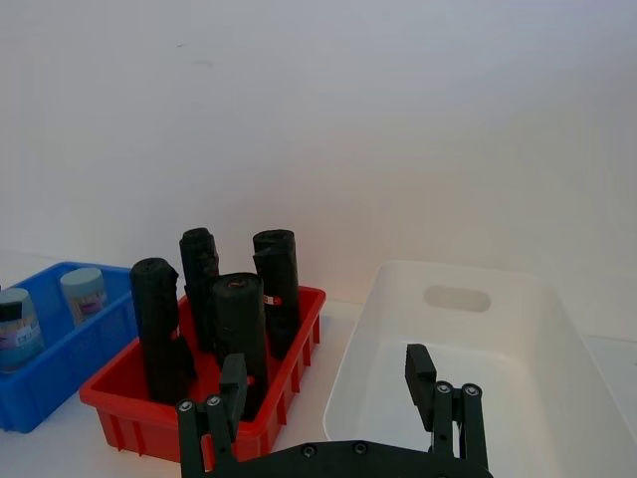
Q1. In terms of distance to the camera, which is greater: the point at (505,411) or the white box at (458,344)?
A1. The white box at (458,344) is the farther one.

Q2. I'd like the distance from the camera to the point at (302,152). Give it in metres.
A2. Around 0.554 m.

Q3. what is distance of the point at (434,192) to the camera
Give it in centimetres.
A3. Looks like 52.4 cm.

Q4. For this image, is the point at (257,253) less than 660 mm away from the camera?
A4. Yes

